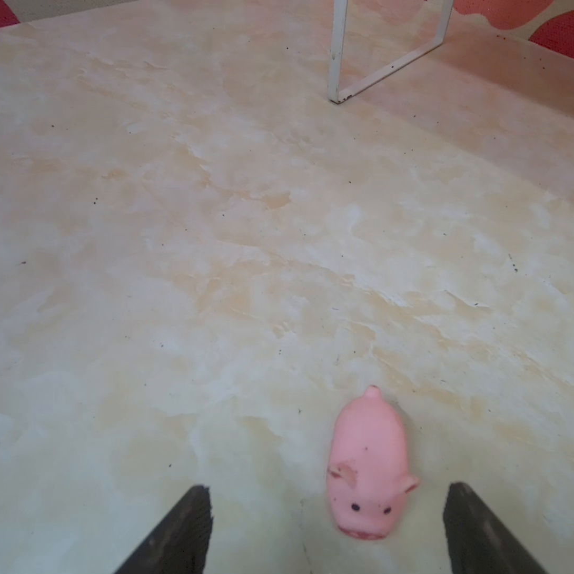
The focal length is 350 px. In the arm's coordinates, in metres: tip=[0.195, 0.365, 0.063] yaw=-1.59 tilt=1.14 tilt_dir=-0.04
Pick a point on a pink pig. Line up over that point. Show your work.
Pink pig: at (370, 481)
Where the gripper would land: (317, 532)
Error right in the image ≈ 0.018 m
Error up in the image ≈ 0.012 m
Image right, in the arm's axes = (cos(yaw), sin(yaw)) = (cos(-1.59), sin(-1.59)) = (-0.019, -1.000)
Image up, in the arm's axes = (-sin(yaw), cos(yaw)) = (1.000, -0.019)
Move = error right × image right + error up × image up = 0.018 × (-0.019, -1.000) + 0.012 × (1.000, -0.019) = (0.012, -0.018) m
New position = tip + move = (0.195, 0.365) + (0.012, -0.018) = (0.207, 0.347) m
Length of the move = √(0.012² + (-0.018)²) = 0.022 m
Lined up already (within 0.02 m)? 0.022 ≥ 0.02, so no
